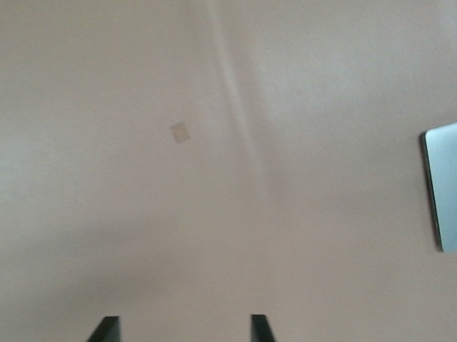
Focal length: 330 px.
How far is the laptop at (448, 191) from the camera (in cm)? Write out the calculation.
Real size: about 21.1 cm
Opposite edges: (448, 124), (448, 251)
Apparent size = 251 - 124 = 127 px
Depth = focal length * real size / apparent size = 330 * 21.1 / 127 = 54.8 cm
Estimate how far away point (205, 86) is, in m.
0.51
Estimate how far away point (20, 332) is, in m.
0.57
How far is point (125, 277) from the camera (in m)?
0.56
